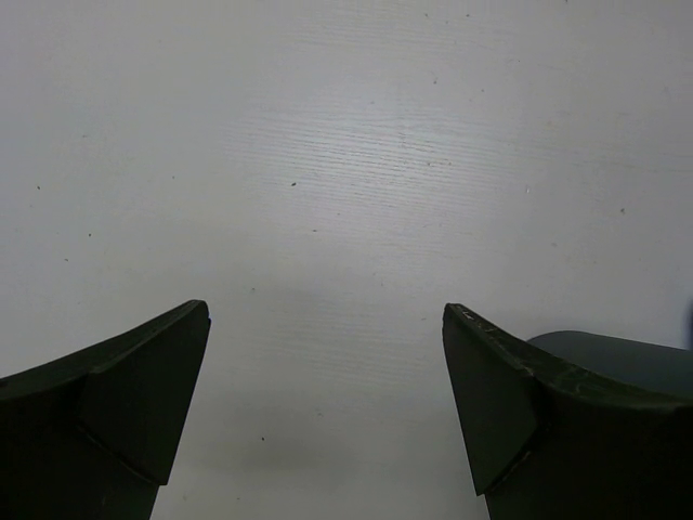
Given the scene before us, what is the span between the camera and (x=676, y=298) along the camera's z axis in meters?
0.379

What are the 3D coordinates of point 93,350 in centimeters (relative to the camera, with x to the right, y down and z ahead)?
(-5.7, 2.0, 9.8)

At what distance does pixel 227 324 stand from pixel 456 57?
31.0 cm

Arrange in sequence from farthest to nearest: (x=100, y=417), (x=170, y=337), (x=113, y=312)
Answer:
(x=113, y=312), (x=170, y=337), (x=100, y=417)

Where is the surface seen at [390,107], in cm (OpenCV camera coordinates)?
(4.6, -13.8, 37.4)

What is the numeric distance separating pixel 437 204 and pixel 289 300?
0.156 m

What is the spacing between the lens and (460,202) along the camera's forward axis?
0.376 meters

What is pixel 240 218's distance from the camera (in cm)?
37.3

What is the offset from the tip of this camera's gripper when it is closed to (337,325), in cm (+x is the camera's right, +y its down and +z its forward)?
(0.4, 3.7, 22.5)

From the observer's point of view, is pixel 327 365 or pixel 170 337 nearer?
pixel 170 337

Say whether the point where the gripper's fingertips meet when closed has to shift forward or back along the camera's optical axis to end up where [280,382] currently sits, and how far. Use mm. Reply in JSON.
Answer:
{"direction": "forward", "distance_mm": 224}

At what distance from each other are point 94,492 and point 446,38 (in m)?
0.407

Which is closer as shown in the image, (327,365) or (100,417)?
(100,417)

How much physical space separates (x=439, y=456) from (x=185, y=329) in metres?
0.319

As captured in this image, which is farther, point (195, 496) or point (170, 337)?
point (195, 496)

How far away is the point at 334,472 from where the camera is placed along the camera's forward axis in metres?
0.375

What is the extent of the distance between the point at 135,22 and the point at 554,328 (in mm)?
461

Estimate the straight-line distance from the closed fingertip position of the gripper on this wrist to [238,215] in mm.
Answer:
245

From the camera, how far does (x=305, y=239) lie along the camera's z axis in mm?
374

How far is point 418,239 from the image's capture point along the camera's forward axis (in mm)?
375

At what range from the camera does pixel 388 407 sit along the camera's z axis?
1.232 ft

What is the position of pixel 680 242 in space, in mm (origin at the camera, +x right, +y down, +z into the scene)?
(309, -20, 379)

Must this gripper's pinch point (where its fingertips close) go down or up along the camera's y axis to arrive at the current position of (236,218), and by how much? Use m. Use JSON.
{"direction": "up", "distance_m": 0.057}

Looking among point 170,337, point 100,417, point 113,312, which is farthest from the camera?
point 113,312

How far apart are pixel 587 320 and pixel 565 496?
1.175ft

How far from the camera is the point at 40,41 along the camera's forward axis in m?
0.370

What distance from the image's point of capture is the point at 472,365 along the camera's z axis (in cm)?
11.5
